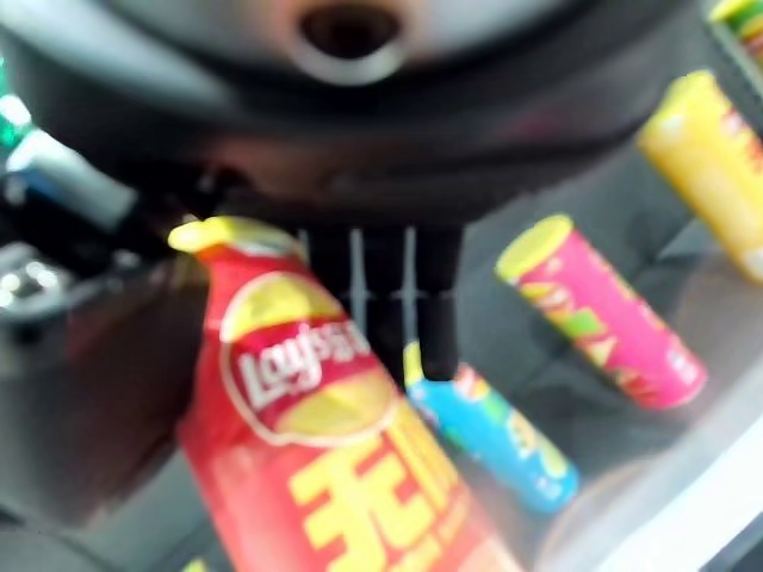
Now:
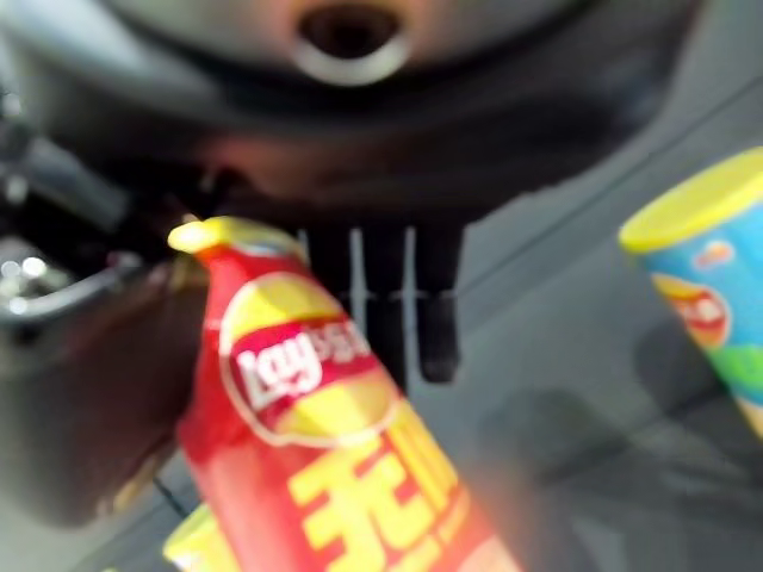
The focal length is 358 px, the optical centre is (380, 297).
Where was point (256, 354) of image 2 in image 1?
moved
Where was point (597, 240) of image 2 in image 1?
hidden
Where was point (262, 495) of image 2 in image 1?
moved
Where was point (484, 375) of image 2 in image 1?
hidden
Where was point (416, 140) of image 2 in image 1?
on the gripper
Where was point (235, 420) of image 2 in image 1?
moved
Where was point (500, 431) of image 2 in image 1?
hidden
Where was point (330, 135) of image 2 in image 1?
on the gripper
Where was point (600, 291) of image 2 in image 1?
hidden
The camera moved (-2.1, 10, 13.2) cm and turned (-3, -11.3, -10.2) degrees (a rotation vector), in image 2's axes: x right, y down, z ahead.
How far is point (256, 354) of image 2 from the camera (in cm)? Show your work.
In image 1: it moved, so can't triangulate
Depth ≈ 6.3 cm
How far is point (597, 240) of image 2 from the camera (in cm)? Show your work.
In image 1: hidden, so can't triangulate
Depth ≈ 31.8 cm
